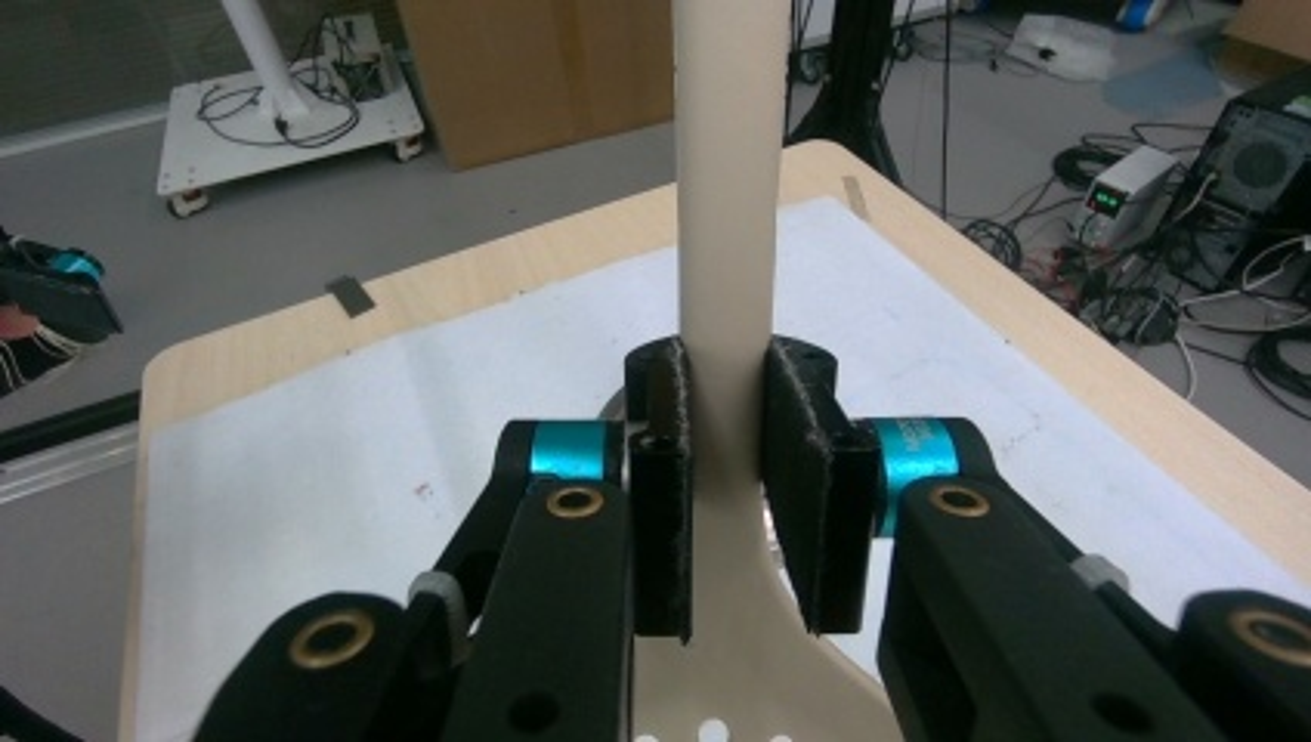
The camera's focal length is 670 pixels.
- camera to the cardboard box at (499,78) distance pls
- 1710 millimetres
